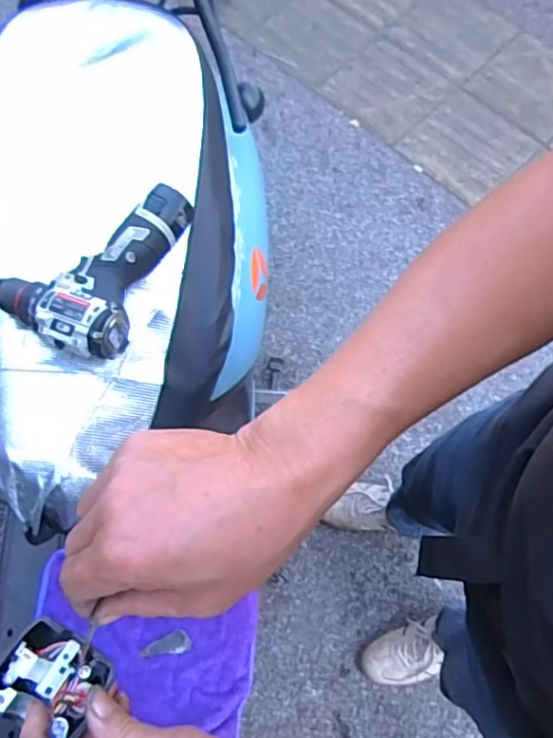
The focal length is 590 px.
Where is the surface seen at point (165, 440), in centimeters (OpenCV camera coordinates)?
(-5.4, 3.5, 28.7)

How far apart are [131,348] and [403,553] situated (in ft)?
2.853

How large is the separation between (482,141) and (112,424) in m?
1.502

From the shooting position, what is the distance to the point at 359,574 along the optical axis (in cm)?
125.2

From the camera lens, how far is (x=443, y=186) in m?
1.657

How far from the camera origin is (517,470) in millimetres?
438

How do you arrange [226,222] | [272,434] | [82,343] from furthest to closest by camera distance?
[226,222]
[82,343]
[272,434]

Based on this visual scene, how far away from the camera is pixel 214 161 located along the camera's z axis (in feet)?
2.337

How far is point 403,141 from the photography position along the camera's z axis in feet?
5.668

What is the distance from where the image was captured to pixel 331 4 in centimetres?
200.5

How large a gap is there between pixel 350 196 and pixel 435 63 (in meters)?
0.599

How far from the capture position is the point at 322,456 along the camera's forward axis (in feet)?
0.888

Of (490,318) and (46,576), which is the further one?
(46,576)

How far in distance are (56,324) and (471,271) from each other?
427 mm

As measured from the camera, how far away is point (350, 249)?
1.585 meters

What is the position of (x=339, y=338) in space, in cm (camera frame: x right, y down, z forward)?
(15.4, -7.3, 148.5)

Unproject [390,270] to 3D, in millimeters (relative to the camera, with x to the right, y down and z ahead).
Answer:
(290, -250, 1552)

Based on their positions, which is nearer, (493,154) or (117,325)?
(117,325)

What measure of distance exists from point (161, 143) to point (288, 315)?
2.367 ft

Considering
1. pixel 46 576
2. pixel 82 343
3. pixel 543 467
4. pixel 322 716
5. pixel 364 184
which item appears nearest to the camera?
pixel 543 467

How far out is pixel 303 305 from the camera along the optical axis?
1.516 metres

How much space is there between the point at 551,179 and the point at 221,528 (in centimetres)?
22.3

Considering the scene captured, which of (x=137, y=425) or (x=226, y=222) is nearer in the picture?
(x=137, y=425)
